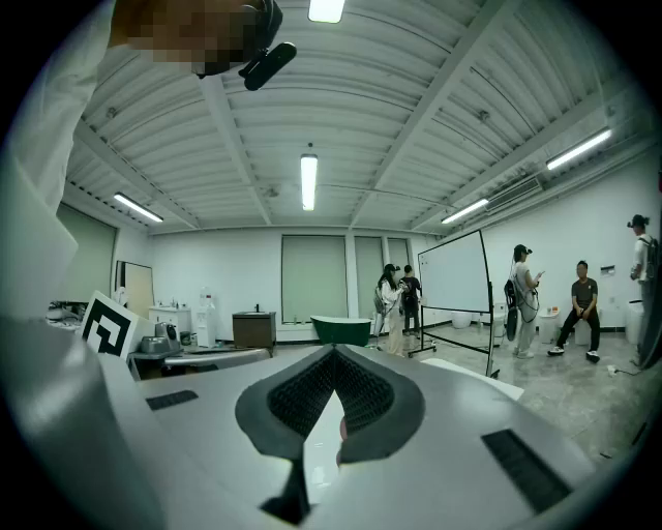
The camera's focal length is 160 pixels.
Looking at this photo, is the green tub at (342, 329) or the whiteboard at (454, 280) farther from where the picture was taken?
green tub
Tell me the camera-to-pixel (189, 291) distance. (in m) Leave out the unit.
4.42
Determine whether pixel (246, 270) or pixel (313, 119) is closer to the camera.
pixel (313, 119)
